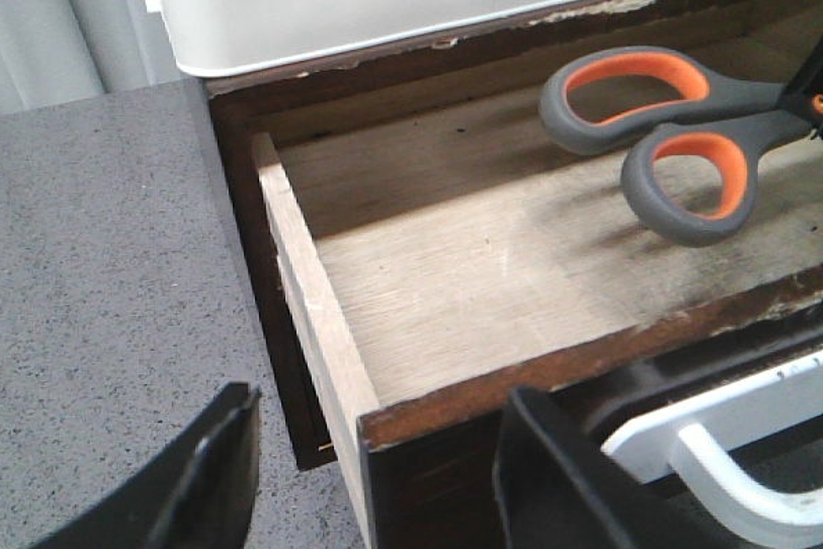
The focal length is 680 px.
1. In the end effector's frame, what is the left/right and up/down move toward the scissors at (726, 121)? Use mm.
The in-plane displacement from the gripper axis to the scissors at (726, 121) amounts to 124 mm to the right and 26 mm up.
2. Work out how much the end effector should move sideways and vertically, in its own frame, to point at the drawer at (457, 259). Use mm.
Aligning the claw with the drawer at (457, 259) in the gripper's frame takes 35 mm to the right and 36 mm down.
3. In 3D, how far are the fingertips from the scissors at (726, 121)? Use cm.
About 19.0 cm from the scissors at (726, 121).
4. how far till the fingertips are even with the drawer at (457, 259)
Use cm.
About 16.5 cm.
